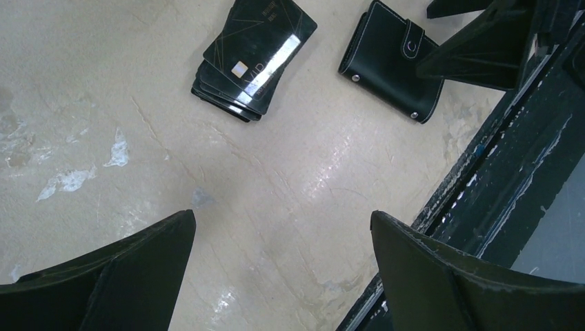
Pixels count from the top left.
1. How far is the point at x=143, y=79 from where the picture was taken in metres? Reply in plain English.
Somewhere near 0.231 metres.
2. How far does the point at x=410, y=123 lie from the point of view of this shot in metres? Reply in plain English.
0.308 metres.
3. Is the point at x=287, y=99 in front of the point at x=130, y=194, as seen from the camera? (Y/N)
N.
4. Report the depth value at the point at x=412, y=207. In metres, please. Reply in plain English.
Its depth is about 0.310 metres.
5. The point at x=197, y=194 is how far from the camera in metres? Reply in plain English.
Maybe 0.244 metres.
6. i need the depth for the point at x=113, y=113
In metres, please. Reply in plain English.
It's about 0.225 metres away.
